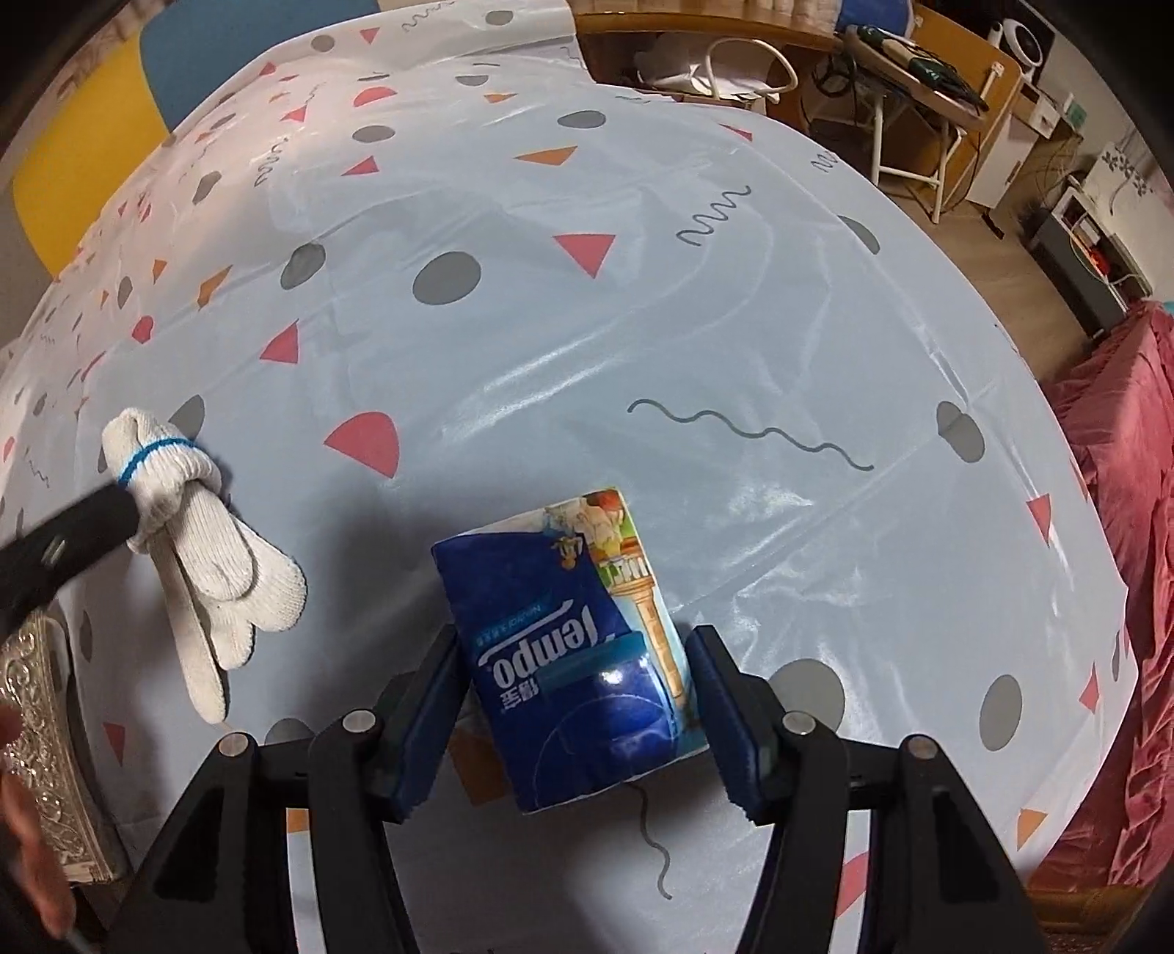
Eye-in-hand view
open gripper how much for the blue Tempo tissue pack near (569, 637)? 4.8 cm
